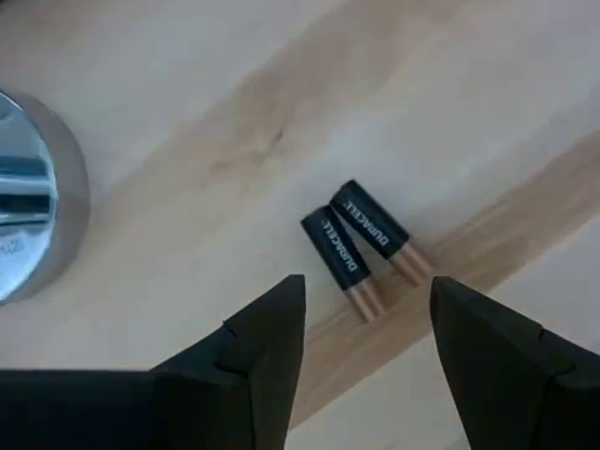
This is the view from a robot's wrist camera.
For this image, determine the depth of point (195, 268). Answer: It's about 18.0cm away.
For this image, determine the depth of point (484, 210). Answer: It's about 16.1cm away.
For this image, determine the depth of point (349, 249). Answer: It's about 15.7cm away.
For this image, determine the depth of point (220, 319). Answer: It's about 17.9cm away.
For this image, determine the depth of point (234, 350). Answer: It's about 6.8cm away.
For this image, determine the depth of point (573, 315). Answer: It's about 15.7cm away.
